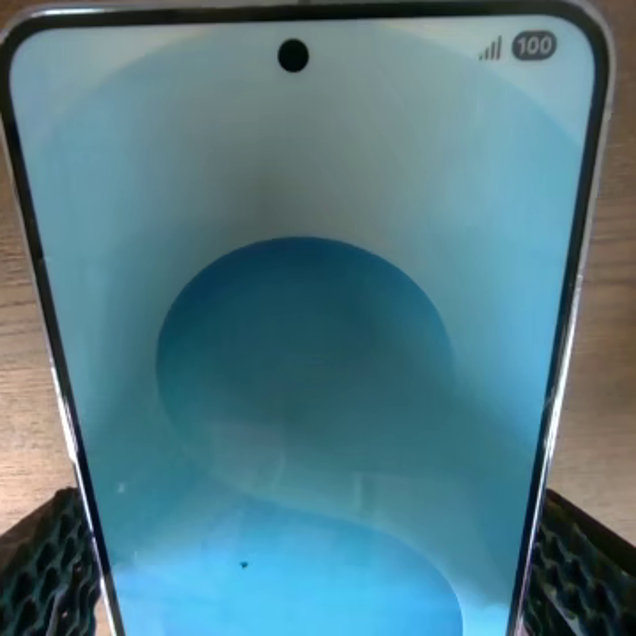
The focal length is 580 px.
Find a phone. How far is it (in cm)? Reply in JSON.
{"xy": [304, 170], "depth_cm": 6.7}
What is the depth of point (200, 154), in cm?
6.7
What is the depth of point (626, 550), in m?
0.07
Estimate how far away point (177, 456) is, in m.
0.08
